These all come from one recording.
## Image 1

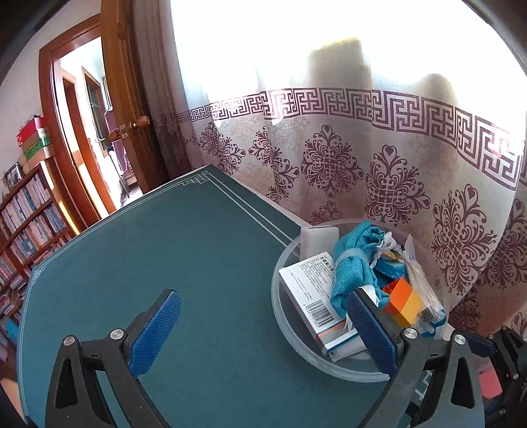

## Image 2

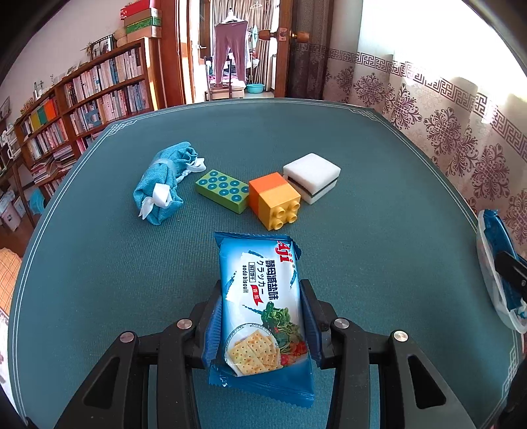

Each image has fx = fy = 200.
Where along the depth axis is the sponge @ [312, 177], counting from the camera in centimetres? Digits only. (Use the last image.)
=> 19.6
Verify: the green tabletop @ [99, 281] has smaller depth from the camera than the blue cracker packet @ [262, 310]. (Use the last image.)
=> no
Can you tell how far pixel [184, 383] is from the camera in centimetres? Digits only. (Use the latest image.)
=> 4.7
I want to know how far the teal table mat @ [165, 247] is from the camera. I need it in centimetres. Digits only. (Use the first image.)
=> 34.5
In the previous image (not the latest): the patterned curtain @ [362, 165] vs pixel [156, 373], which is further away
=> patterned curtain @ [362, 165]
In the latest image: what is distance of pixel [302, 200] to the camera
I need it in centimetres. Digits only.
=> 21.5
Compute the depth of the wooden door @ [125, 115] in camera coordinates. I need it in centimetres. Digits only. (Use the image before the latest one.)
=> 54.9
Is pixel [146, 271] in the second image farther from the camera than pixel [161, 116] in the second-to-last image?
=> no
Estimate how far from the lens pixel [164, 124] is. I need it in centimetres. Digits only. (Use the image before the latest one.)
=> 84.2
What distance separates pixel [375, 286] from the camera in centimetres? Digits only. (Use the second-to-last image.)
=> 14.3
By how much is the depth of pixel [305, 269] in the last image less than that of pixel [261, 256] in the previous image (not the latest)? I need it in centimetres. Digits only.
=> 13.8
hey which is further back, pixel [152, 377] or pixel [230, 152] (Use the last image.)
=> pixel [230, 152]
